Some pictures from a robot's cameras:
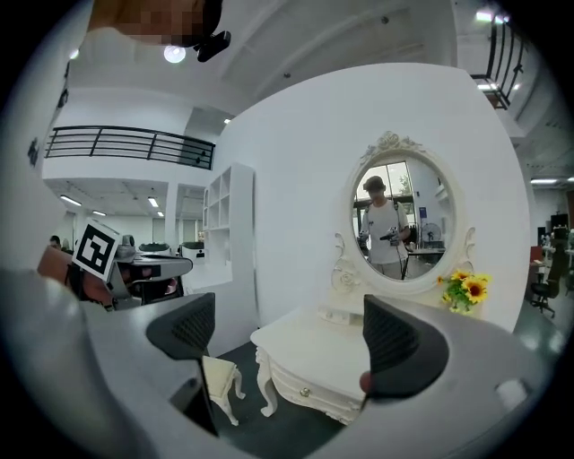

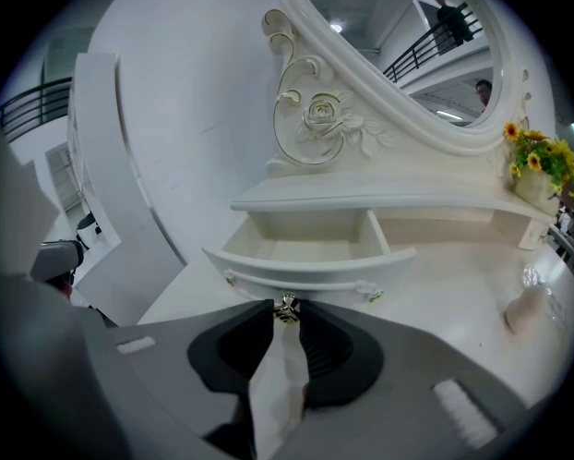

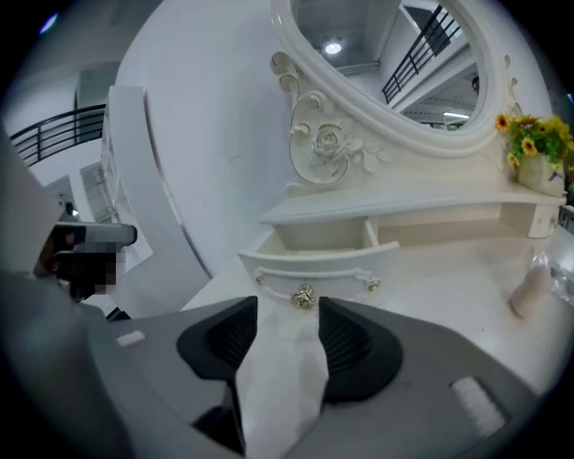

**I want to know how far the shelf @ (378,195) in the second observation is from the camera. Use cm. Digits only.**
11.7

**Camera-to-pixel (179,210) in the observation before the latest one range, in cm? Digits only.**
55.6

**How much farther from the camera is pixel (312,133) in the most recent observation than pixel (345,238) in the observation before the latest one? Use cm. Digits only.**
6.5

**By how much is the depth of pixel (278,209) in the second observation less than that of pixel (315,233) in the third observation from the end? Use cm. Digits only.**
70.2

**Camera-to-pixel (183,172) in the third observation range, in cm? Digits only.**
57.7

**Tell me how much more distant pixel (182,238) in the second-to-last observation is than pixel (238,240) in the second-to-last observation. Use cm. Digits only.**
52.7

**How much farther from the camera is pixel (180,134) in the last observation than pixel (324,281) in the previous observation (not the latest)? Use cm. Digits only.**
37.5

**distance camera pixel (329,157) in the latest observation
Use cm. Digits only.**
23.8

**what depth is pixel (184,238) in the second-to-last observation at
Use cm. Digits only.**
67.8

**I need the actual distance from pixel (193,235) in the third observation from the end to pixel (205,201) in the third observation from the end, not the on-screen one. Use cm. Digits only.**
236.7

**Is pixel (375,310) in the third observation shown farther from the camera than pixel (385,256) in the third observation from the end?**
no

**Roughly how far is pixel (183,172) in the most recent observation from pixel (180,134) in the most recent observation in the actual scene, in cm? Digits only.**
18.6

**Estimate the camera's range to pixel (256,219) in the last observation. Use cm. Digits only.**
48.8

